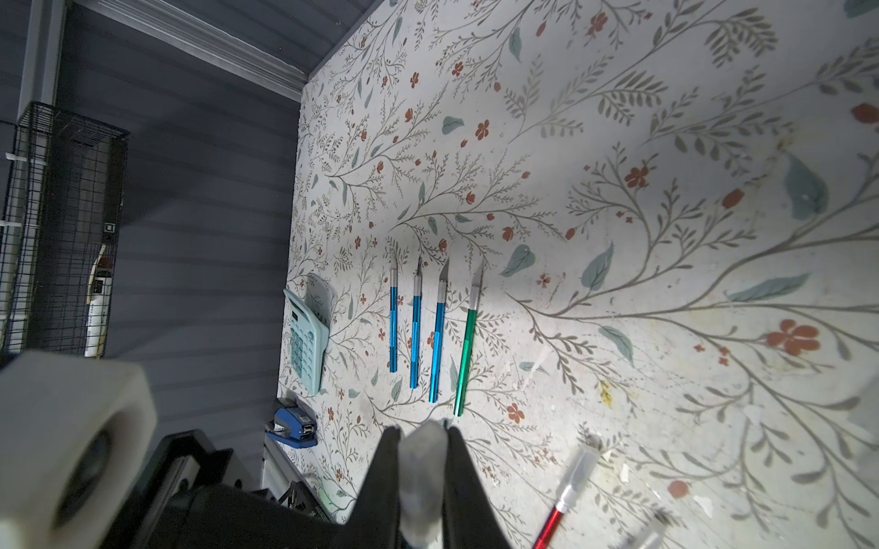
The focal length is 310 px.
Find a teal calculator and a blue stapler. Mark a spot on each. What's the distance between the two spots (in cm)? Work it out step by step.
Teal calculator: at (307, 341), depth ≈ 49.5 cm
Blue stapler: at (291, 424), depth ≈ 51.4 cm
Offset in the image plane ≈ 13.7 cm
Depth offset = 51.4 − 49.5 = 1.9 cm
Total distance = √(offset in the image plane² + depth offset²) = √(13.7² + 1.9²) = 13.8 cm
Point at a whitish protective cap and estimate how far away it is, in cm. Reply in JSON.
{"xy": [422, 474], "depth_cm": 8.0}
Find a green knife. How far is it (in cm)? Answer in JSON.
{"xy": [468, 341], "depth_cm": 27.9}
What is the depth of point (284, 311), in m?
0.695
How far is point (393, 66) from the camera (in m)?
0.411
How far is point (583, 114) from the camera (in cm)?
22.4
